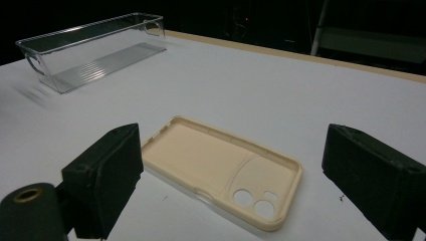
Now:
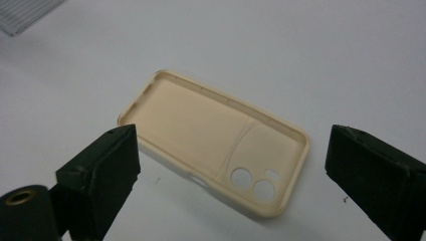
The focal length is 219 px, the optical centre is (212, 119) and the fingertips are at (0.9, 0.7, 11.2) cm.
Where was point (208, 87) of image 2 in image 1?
[215, 128]
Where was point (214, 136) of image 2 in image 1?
[219, 164]
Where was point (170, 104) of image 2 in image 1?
[182, 140]
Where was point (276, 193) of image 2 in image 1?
[276, 210]
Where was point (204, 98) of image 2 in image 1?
[211, 137]
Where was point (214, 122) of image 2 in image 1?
[219, 153]
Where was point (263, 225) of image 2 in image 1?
[264, 238]
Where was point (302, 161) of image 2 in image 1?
[297, 183]
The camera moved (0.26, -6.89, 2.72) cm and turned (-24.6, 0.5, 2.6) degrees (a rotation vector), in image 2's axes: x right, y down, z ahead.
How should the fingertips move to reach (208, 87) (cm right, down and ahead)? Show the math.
In image 1: (215, 128)
Lens distortion: small
Without the rotation = (215, 128) rotated by (24.6, -0.5, -2.6) degrees = (211, 29)
Parallax in y = 29 - 87 = -58 px
Pixels from centre = 29 - 119 = -90 px
Depth = (focal length × move down - pixels from centre × move ahead) / parallax = (219 × (-6.89) - (-90) × 2.72) / (-58) = (-1508.91 - (-244.8)) / (-58) = -1264.11 / (-58) = 21.8 cm
Right of the camera = (x - centre x) × depth / focal length = (208 - 212) × 21.8 / 219 = -0.4 cm
Down from the camera = (y - centre y) × depth / focal length = (87 - 119) × 21.8 / 219 = -3.2 cm
Offset = (right, down, depth) - fingertips = (-0.4, -3.2, 21.8) - (0.9, 0.7, 11.2) = (-1.3, -3.9, 10.6) cm
Between the fingers? no
